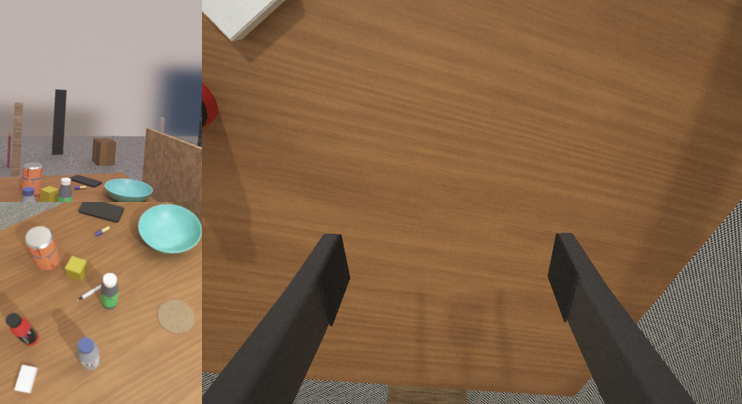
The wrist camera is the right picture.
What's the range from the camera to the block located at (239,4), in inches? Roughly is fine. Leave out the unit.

8

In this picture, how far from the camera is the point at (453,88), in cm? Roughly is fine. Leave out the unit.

27

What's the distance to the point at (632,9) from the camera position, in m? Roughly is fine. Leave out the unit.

0.26

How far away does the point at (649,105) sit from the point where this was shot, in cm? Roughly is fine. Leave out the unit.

30

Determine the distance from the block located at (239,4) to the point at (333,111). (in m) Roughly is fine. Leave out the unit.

0.09

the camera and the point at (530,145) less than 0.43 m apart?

Yep

